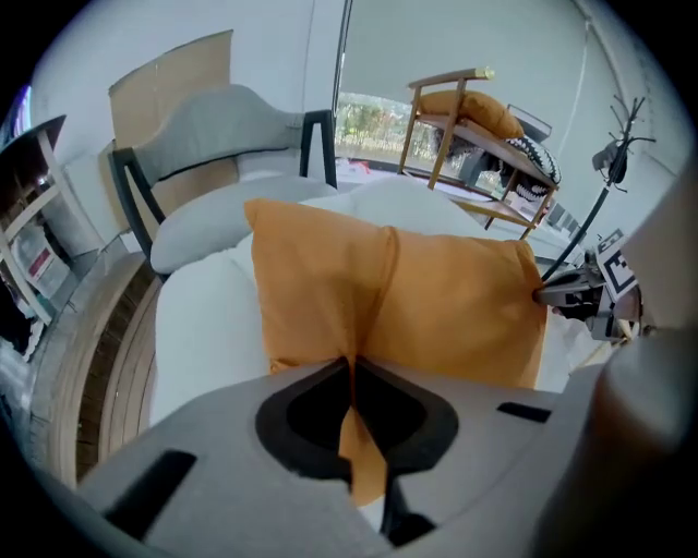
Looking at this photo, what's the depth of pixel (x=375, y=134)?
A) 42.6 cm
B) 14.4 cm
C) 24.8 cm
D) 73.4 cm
D) 73.4 cm
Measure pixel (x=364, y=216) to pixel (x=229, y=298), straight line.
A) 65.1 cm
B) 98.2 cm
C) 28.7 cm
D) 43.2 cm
C) 28.7 cm
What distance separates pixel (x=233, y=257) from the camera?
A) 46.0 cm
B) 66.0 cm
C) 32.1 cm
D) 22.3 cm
D) 22.3 cm
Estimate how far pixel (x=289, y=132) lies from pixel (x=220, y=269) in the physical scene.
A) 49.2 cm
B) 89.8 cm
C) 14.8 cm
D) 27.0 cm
A) 49.2 cm
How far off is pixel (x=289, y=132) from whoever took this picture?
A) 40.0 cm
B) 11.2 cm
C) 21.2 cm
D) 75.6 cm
A) 40.0 cm
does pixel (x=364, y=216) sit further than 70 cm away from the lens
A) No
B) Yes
A) No
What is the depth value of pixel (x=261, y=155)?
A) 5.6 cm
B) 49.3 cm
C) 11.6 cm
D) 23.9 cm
B) 49.3 cm
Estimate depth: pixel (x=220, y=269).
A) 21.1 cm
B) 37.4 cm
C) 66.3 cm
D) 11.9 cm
A) 21.1 cm
